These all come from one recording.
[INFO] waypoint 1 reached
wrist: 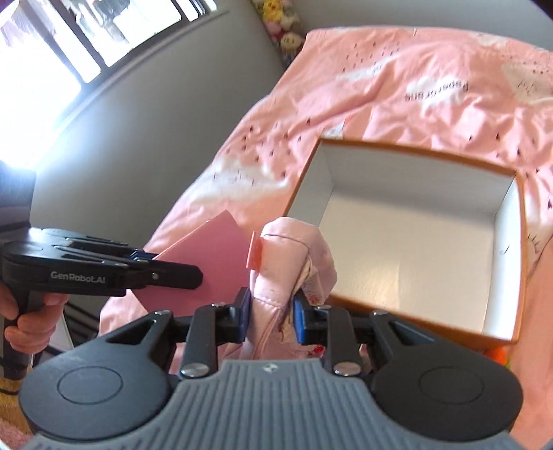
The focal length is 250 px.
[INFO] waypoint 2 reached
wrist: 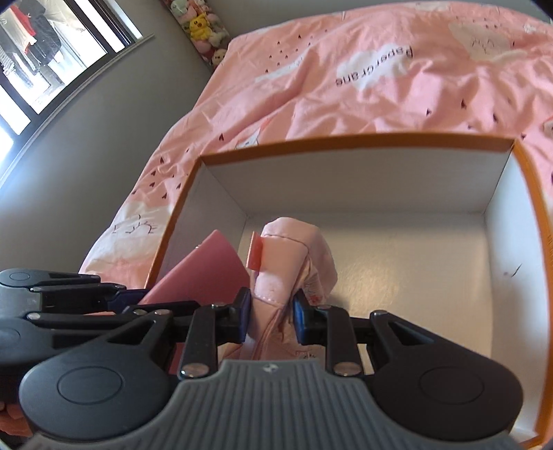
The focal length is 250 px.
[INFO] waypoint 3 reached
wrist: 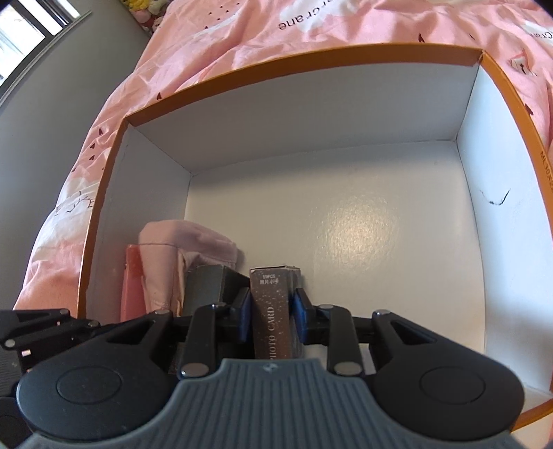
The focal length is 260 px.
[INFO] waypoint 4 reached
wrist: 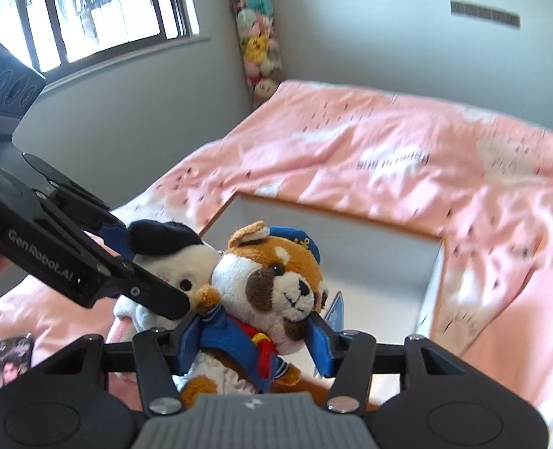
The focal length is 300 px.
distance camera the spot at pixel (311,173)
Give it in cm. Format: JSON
{"result_cm": 66.1}
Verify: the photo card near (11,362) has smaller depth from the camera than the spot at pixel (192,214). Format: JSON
{"result": true}
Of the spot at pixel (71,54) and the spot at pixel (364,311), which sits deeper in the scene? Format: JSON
{"result": "spot at pixel (71,54)"}
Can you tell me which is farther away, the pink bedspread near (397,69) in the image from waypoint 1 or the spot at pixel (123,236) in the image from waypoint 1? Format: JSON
{"result": "spot at pixel (123,236) in the image from waypoint 1"}
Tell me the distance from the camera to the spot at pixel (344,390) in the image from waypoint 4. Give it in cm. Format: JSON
{"result_cm": 6.1}
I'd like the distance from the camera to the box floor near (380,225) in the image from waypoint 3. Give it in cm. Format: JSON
{"result_cm": 20.4}
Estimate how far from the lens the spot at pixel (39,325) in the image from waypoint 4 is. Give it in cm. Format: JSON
{"result_cm": 27.1}
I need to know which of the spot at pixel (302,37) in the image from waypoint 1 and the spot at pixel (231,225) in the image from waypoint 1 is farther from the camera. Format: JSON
{"result": "spot at pixel (302,37) in the image from waypoint 1"}
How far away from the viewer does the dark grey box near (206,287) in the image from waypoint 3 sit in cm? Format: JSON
{"result_cm": 15.0}
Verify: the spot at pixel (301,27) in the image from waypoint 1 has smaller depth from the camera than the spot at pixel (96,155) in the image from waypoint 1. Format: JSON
{"result": false}
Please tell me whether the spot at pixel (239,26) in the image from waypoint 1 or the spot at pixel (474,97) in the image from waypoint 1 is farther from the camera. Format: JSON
{"result": "spot at pixel (239,26) in the image from waypoint 1"}
